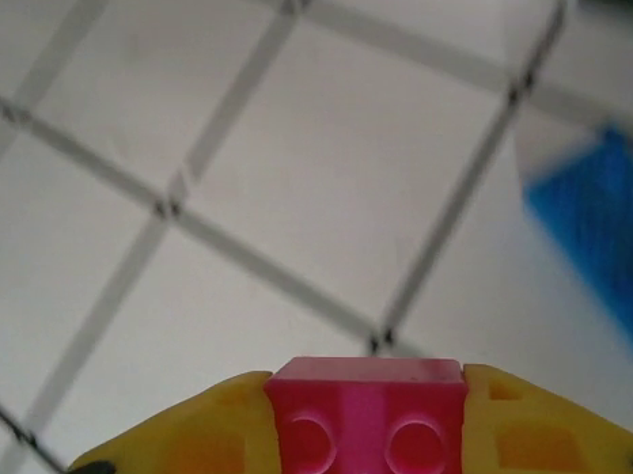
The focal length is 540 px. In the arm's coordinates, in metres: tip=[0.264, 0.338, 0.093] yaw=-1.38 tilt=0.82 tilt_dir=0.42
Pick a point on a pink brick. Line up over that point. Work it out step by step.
Pink brick: at (366, 424)
Where the gripper would land: (429, 396)
Error right in the image ≈ 0.006 m (measured in the arm's xy plane; from this camera angle, the point appears left of the landing spot)
Error up in the image ≈ -0.002 m
Image right, in the arm's axes = (cos(yaw), sin(yaw)) = (cos(-1.38), sin(-1.38)) = (0.190, -0.982)
Image up, in the arm's axes = (-sin(yaw), cos(yaw)) = (0.982, 0.190)
Move = error right × image right + error up × image up = 0.006 × (0.190, -0.982) + (-0.002) × (0.982, 0.190) = (-0.001, -0.006) m
New position = tip + move = (0.264, 0.338) + (-0.001, -0.006) = (0.263, 0.332) m
Length of the move = √((-0.001)² + (-0.006)²) = 0.006 m
Lined up to begin with (within 0.02 m)? 0.006 < 0.02, so yes
